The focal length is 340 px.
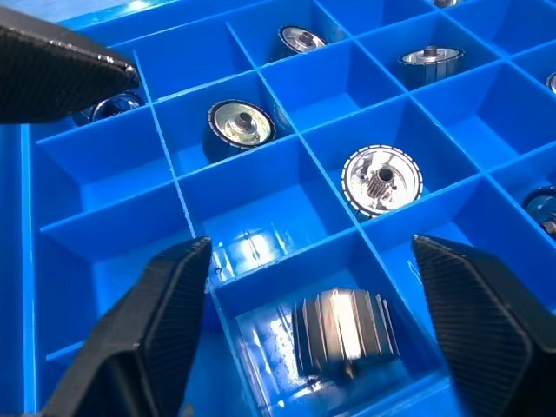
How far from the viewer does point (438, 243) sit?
0.090 m

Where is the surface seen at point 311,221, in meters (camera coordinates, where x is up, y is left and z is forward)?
(-0.006, -0.019, 0.168)

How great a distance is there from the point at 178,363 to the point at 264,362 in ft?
0.234

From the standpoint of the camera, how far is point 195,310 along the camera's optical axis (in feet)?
0.283

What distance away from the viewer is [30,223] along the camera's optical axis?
130 mm

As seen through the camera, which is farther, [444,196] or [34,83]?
[444,196]

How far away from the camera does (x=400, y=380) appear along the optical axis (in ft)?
0.420

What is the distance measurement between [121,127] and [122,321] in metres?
0.131

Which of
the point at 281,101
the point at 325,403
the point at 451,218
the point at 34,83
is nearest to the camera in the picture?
the point at 34,83

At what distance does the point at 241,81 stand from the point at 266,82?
0.048 feet

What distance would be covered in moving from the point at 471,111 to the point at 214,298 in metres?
0.173

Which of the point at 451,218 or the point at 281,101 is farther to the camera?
the point at 281,101

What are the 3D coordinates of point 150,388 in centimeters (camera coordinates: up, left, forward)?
(-3.2, 2.2, 6.1)

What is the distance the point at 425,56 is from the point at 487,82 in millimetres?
36

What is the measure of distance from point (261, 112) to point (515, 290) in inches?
5.58

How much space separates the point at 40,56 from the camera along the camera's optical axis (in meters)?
0.076

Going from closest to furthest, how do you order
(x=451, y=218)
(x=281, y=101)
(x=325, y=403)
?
(x=325, y=403), (x=451, y=218), (x=281, y=101)

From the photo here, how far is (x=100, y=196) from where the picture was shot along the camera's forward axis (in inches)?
7.25

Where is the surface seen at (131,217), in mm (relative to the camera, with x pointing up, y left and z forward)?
(-4, 61, 148)

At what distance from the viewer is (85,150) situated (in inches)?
6.71

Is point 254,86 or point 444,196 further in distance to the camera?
point 254,86

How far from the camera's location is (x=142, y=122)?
17.2 cm

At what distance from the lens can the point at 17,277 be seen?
0.377 feet
